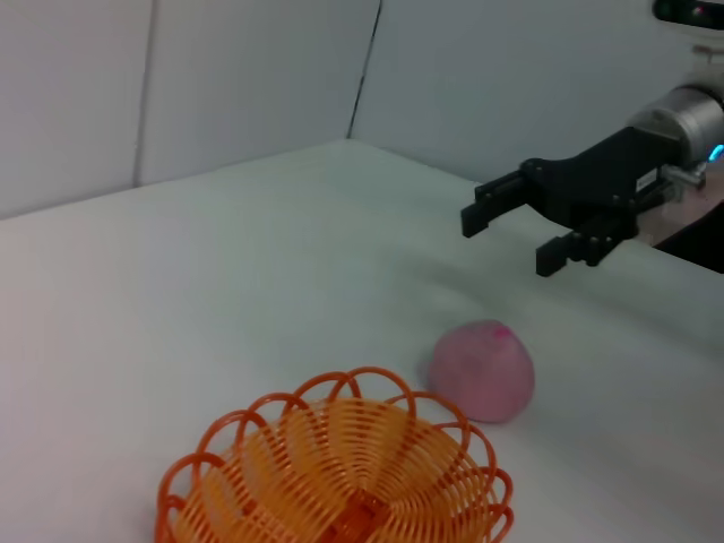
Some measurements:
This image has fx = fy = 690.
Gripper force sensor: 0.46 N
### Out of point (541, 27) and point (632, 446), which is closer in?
point (632, 446)

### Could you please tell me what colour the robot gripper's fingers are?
Black

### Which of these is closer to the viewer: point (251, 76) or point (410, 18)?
point (251, 76)

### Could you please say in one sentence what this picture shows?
A robot arm with an open gripper hovers over a white surface that holds a rounded pink object and an orange woven basket.

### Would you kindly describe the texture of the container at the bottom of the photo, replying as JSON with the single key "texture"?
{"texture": "woven"}

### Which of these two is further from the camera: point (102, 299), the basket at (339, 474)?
point (102, 299)

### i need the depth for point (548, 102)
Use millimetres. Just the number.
761

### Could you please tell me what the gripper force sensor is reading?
The gripper force sensor is reading 0.46 N.

